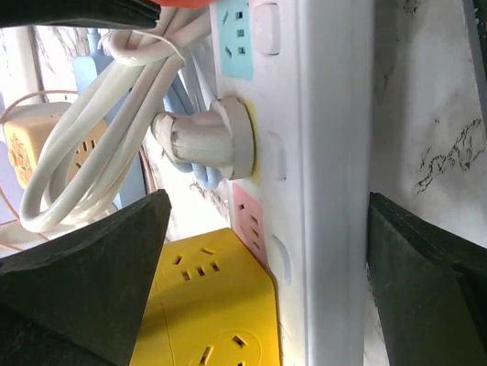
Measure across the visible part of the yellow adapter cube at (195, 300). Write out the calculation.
Actual size ≈ 4.6 cm
Edges: (148, 300), (275, 300)
Size in pixels = 275 − 148 = 127 px
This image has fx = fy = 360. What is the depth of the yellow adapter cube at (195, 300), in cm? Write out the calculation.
Depth = focal length × actual size ÷ size in pixels = 360 × 4.6 ÷ 127 = 13.0 cm
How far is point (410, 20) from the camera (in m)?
0.15
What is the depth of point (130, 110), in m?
0.16
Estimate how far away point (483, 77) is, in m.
0.15
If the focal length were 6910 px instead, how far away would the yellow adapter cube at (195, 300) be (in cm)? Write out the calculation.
Depth = focal length × actual size ÷ size in pixels = 6910 × 4.6 ÷ 127 = 250.3 cm
